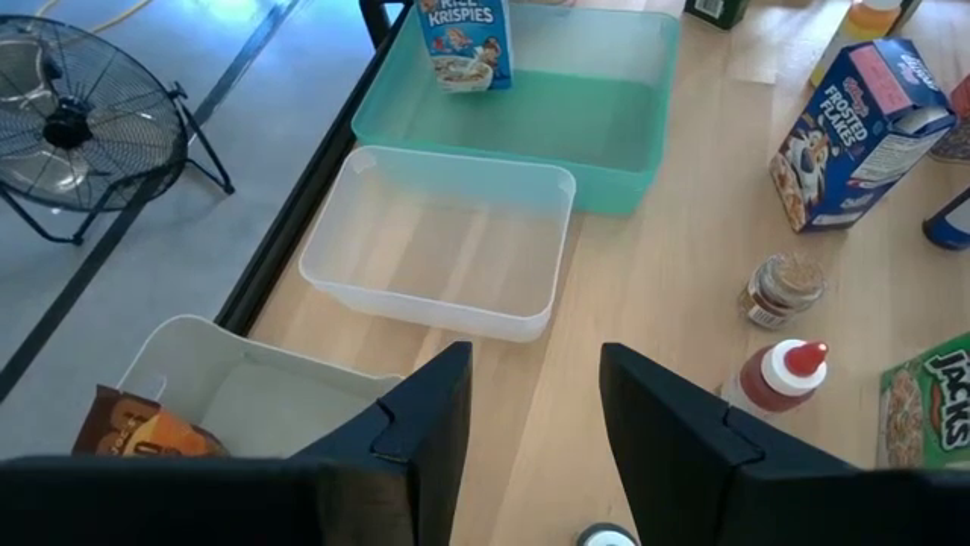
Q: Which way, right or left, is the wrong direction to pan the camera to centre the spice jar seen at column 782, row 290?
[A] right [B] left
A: B
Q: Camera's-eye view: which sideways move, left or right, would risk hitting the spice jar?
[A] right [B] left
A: A
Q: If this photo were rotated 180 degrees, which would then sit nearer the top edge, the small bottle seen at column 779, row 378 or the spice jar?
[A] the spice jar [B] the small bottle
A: B
